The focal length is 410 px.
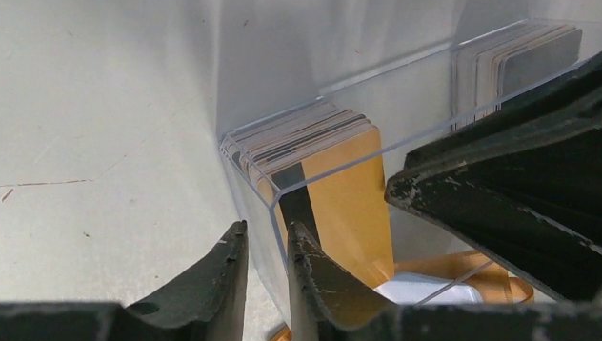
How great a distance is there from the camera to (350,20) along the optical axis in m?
0.183

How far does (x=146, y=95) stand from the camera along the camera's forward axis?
155 mm

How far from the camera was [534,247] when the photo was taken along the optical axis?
5.59 inches

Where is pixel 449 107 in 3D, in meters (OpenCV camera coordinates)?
(0.081, -0.035, 0.233)

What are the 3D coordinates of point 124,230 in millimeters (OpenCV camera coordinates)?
(-78, 26, 174)

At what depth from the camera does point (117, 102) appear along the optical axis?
151mm

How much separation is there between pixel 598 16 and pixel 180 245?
0.915 feet

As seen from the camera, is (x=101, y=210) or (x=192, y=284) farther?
(x=101, y=210)

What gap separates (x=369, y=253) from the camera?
186mm

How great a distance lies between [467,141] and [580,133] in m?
0.039

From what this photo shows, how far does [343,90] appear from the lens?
0.644 ft

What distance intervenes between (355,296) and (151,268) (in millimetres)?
136

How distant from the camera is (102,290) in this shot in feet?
0.592

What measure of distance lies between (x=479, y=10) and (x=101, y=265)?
0.221 metres

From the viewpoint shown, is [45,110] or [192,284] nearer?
[192,284]

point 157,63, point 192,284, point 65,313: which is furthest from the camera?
point 157,63

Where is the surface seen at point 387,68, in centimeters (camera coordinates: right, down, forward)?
(4.1, -5.0, 20.3)

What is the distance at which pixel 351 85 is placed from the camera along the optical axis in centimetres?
19.7

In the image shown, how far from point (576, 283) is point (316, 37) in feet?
0.429

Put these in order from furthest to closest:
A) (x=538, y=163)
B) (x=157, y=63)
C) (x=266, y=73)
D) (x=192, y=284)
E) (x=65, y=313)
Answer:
1. (x=266, y=73)
2. (x=157, y=63)
3. (x=538, y=163)
4. (x=192, y=284)
5. (x=65, y=313)

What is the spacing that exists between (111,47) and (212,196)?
77 millimetres

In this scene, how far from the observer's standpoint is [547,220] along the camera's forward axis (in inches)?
5.37
